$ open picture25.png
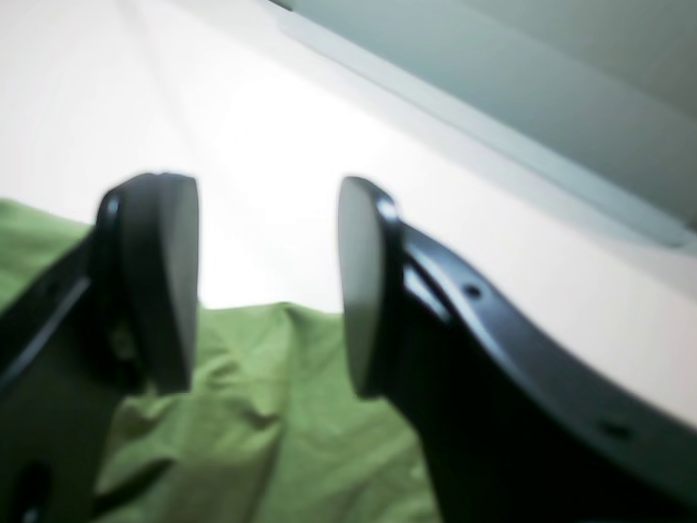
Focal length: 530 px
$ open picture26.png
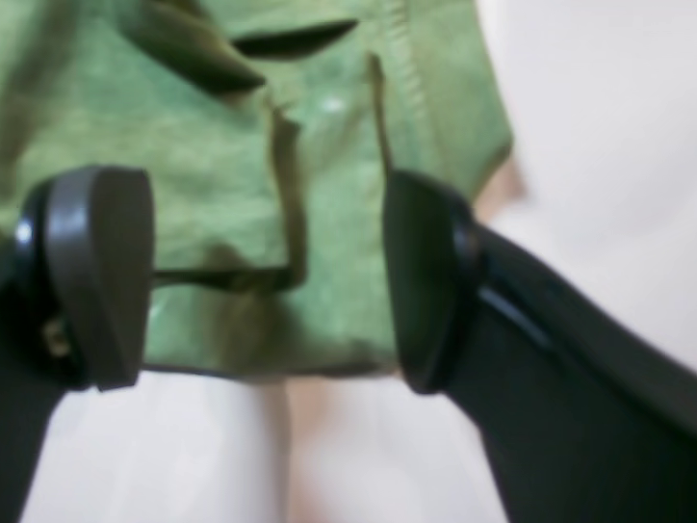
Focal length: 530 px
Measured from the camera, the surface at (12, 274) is 7.3 cm away.
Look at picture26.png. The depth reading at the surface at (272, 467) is 15.7 cm.
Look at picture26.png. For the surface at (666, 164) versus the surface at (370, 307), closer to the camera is the surface at (370, 307).
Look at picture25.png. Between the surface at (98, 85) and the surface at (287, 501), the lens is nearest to the surface at (287, 501).
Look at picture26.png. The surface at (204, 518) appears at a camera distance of 15.3 cm.
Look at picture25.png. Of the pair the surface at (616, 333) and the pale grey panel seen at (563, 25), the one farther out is the pale grey panel seen at (563, 25).
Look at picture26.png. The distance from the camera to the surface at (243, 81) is 13.3 cm.
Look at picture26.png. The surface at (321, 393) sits 16.0 cm from the camera.
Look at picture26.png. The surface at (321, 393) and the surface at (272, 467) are 2.6 cm apart.
